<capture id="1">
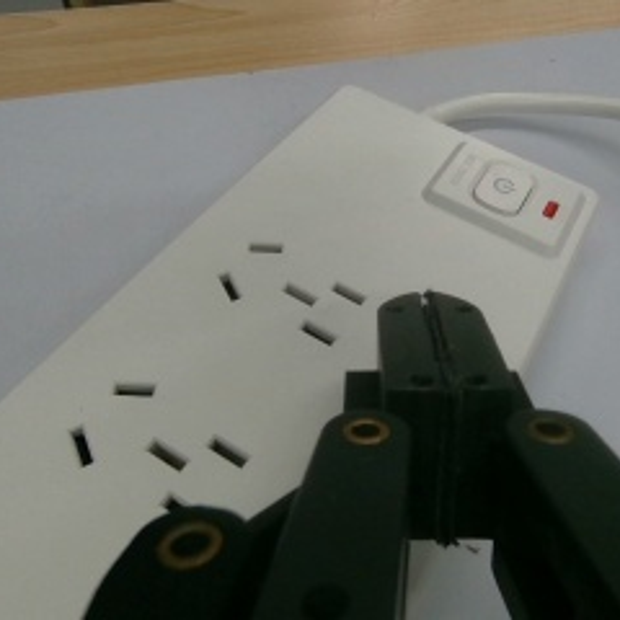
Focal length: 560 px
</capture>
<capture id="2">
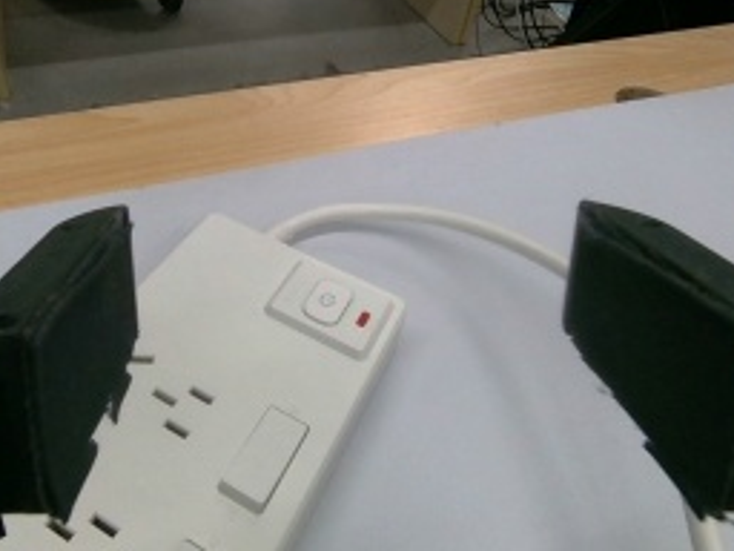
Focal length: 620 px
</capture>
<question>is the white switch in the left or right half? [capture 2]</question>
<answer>left</answer>
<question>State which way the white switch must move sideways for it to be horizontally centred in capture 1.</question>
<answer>left</answer>
